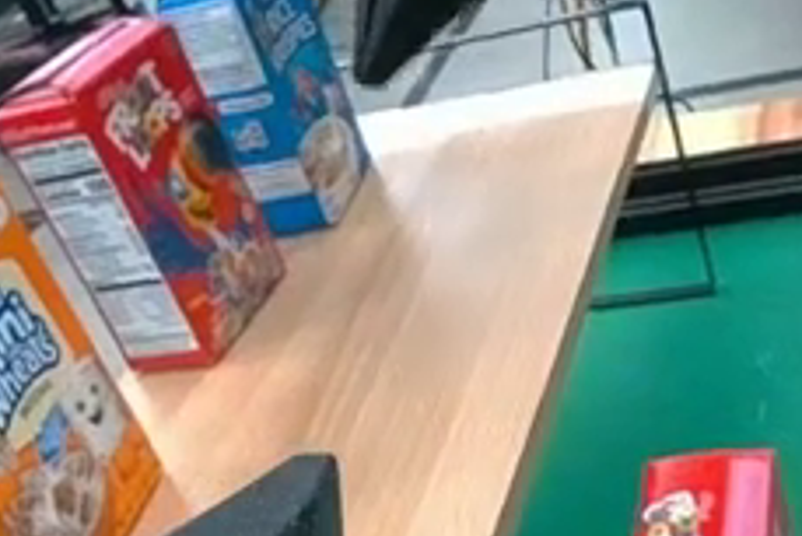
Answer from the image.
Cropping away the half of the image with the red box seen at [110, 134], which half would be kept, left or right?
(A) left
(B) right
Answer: (B) right
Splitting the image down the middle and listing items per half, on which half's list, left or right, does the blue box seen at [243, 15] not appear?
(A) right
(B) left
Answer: (A) right
